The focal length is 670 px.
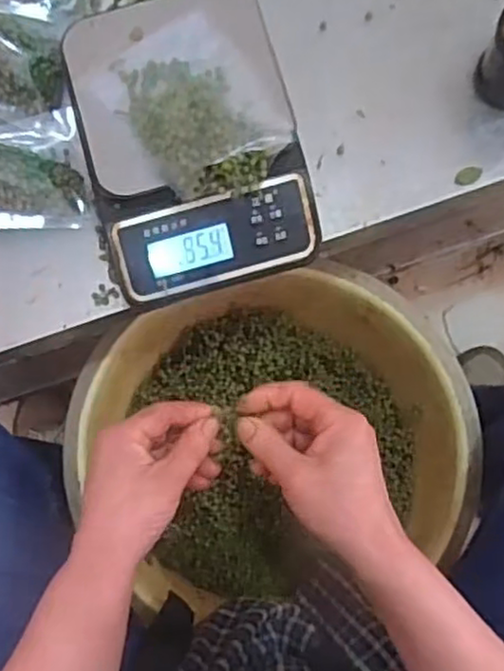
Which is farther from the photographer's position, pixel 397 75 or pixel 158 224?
pixel 397 75

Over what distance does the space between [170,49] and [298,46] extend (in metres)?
0.121

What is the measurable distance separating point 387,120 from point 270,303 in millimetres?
211

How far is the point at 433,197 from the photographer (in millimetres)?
545

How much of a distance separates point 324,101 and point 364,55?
0.049m

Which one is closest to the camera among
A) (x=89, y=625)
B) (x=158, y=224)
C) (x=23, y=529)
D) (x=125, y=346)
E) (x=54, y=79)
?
(x=89, y=625)

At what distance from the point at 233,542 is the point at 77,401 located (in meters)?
0.217

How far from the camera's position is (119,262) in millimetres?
500

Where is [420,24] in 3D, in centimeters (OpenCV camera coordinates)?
(12.7, -23.9, 58.3)

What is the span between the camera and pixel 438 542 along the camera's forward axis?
0.600 m

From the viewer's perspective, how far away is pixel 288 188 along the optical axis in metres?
0.508

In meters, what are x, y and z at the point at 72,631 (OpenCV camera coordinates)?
(-0.105, 0.175, 0.366)

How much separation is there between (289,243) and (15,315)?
8.50 inches

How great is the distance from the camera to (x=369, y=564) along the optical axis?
399 millimetres

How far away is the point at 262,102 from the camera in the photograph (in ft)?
1.635

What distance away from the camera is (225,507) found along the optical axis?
650 millimetres

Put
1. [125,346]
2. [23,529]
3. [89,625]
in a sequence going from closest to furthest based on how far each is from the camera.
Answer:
[89,625]
[23,529]
[125,346]

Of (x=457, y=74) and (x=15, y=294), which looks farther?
(x=457, y=74)

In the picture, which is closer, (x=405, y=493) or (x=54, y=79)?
(x=54, y=79)

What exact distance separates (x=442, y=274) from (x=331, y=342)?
35.0 centimetres

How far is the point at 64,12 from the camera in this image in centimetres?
56.7

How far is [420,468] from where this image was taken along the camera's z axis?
2.210 ft

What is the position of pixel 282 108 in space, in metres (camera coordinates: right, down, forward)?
(0.018, -0.156, 0.502)
